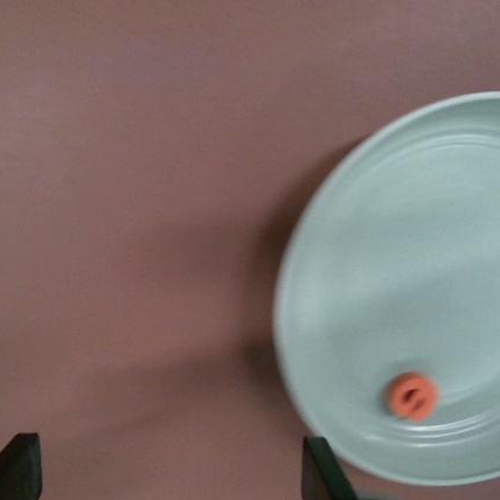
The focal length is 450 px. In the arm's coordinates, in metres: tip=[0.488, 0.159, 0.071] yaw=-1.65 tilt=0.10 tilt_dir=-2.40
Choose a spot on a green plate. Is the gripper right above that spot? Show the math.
Green plate: pixel (481, 234)
Going straight down, the gripper lands at: (172, 368)
Error right in the picture ≈ 0.165 m
Error up in the picture ≈ 0.069 m
Picture right, in the arm's axes = (cos(yaw), sin(yaw)) = (cos(-1.65), sin(-1.65)) = (-0.079, -0.997)
Picture up, in the arm's axes = (-sin(yaw), cos(yaw)) = (0.997, -0.079)
Move = error right * picture right + error up * picture up = 0.165 * (-0.079, -0.997) + 0.069 * (0.997, -0.079) = (0.056, -0.170) m
Target = tip + move = (0.488, 0.159) + (0.056, -0.170) = (0.544, -0.011) m
Distance to move = sqrt(0.056^2 + (-0.170)^2) = 0.179 m
Lined up (within 0.02 m)? 0.179 >= 0.02, so no
